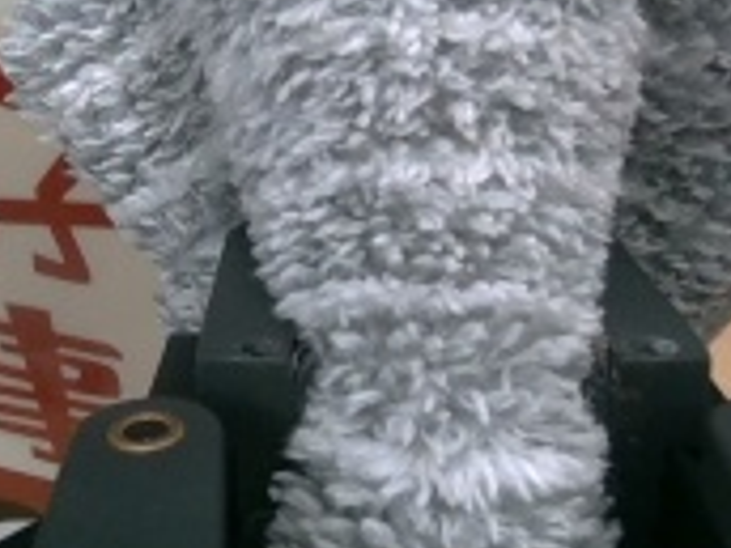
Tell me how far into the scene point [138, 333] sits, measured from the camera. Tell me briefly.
Roughly 0.17 m from the viewpoint.

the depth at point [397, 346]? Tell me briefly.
Somewhere near 0.08 m.

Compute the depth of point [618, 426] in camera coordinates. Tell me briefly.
Around 0.08 m.

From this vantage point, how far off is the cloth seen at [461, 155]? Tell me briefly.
0.08 m from the camera.

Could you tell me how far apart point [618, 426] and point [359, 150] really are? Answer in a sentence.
My estimate is 0.03 m.

